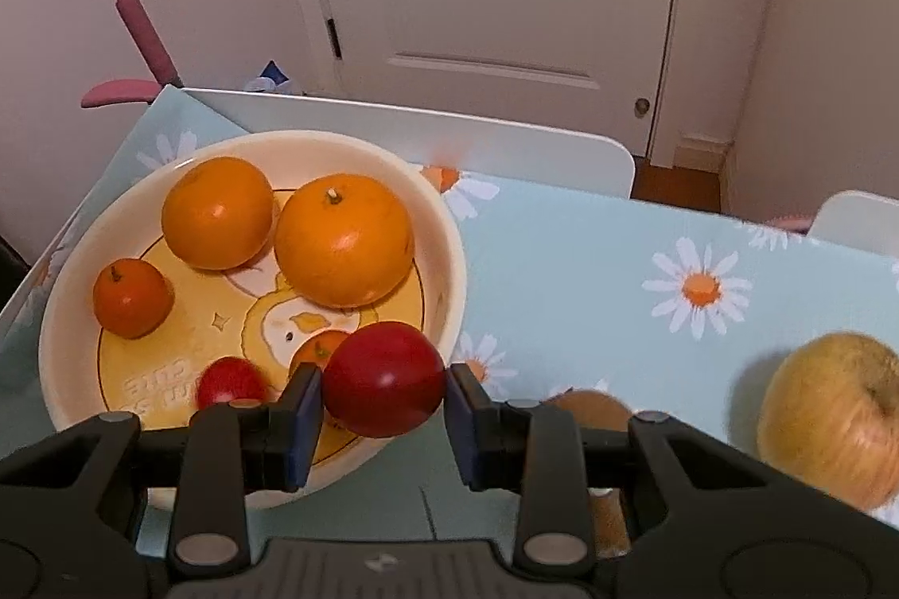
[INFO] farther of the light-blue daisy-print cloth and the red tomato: The light-blue daisy-print cloth
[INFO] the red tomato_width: 3.0 centimeters
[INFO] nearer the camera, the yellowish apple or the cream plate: The yellowish apple
